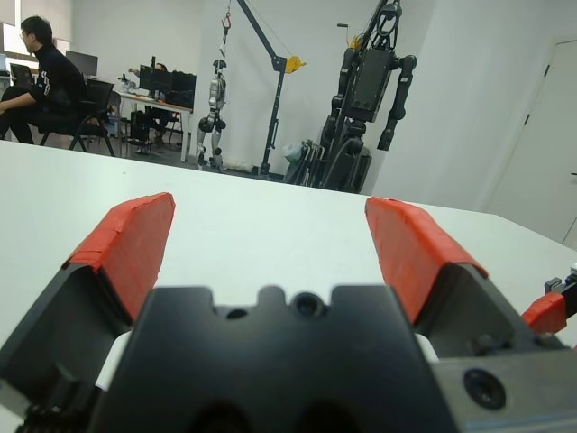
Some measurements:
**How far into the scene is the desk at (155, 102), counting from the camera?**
Its depth is about 299 cm.

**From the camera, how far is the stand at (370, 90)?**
About 196 cm.

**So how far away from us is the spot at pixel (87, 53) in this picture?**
It's 323 cm away.

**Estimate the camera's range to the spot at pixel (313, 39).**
Maybe 296 cm.

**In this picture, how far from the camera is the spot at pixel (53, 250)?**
Roughly 24 cm from the viewpoint.

